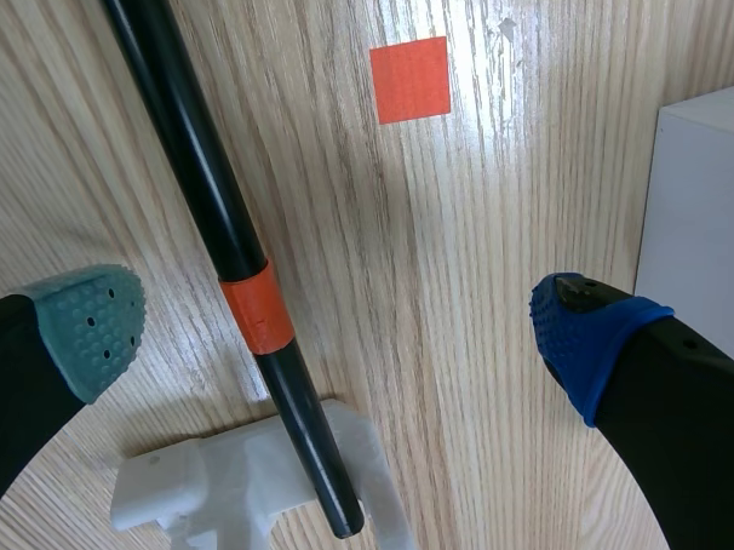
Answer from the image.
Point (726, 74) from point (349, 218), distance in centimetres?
approximately 12.6 cm
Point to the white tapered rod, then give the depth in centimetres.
not in this picture
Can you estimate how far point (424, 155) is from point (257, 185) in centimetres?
approximately 4.7 cm
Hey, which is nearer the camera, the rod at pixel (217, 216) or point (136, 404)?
the rod at pixel (217, 216)
